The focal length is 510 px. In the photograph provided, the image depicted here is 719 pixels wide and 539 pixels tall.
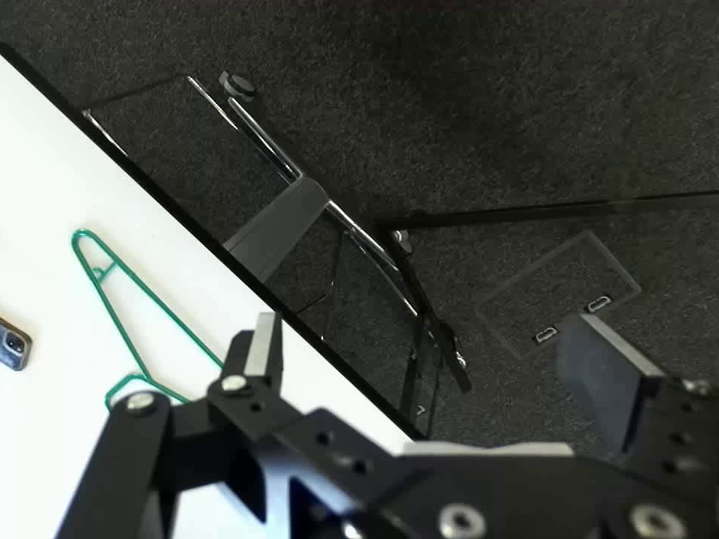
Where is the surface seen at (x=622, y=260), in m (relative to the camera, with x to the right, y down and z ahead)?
(0.618, -0.022, 1.271)

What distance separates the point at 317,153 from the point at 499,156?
440 mm

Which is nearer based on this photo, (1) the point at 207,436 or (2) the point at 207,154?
(1) the point at 207,436

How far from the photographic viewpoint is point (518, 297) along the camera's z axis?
135.8 centimetres

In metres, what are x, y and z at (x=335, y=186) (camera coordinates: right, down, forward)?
(-0.063, -0.216, 1.323)

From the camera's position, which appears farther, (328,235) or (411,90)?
(328,235)

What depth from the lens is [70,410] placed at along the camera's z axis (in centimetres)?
76.8

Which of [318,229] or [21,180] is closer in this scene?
[21,180]

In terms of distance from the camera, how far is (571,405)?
1.462 metres

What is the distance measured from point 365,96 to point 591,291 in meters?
0.731

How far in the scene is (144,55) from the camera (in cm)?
127.2

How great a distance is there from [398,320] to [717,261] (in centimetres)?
74.7

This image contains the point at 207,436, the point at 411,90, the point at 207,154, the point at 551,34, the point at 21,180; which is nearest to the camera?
the point at 207,436

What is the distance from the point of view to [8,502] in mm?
915

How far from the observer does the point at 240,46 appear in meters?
1.219

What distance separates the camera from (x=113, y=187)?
58.4cm

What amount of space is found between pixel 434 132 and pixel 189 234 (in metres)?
0.787

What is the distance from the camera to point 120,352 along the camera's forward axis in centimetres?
69.5

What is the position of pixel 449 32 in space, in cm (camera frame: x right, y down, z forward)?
(19.1, -51.5, 113.1)

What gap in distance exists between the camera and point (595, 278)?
4.268ft

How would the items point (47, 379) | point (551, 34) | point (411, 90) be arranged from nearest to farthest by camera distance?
point (47, 379) < point (551, 34) < point (411, 90)

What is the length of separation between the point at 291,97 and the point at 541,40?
56.7 centimetres

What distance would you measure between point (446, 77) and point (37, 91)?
0.863 metres
